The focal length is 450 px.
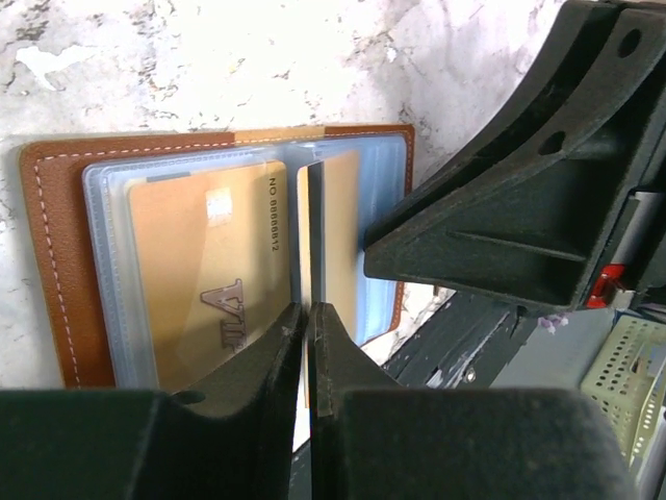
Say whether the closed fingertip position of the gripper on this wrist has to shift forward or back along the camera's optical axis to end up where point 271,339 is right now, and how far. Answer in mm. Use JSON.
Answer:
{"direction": "back", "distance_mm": 42}

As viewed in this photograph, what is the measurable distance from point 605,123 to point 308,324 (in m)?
0.11

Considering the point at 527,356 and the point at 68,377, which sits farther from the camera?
the point at 527,356

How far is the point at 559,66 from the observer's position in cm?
16.0

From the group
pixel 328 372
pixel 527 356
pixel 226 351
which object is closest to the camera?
pixel 328 372

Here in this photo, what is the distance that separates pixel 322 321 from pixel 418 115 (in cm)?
13.3

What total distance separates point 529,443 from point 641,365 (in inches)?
31.36

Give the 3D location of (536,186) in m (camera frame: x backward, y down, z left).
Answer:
(-0.157, -0.022, -0.071)

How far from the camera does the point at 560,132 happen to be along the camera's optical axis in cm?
14.5

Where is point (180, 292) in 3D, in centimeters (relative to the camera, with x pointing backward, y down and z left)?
(-12.8, 1.2, 4.4)

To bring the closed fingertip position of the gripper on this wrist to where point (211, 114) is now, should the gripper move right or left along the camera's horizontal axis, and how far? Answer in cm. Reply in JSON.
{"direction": "left", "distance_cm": 2.8}

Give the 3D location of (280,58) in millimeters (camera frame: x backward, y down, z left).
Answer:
(-150, -63, 18)

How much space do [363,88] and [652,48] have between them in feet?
0.32

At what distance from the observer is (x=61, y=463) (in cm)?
3.0

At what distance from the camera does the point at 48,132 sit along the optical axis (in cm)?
10.6

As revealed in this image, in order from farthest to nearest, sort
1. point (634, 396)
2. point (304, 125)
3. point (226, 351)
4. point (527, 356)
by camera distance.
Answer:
point (634, 396) > point (527, 356) > point (304, 125) > point (226, 351)

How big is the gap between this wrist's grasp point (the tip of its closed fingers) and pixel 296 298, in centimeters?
0.9

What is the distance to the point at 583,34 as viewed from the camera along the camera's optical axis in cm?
15.5

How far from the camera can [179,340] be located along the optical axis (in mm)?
131

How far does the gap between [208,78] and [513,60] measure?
0.700ft

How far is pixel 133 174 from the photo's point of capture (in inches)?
4.44

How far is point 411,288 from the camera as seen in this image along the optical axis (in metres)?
0.25

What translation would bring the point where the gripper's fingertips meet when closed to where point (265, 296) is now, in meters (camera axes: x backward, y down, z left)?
(-0.001, -0.005, 0.014)

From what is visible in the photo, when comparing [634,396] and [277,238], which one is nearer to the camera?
[277,238]

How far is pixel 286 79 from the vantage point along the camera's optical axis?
6.06 inches

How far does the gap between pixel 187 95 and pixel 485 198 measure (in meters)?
0.10

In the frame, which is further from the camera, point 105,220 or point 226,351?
point 226,351
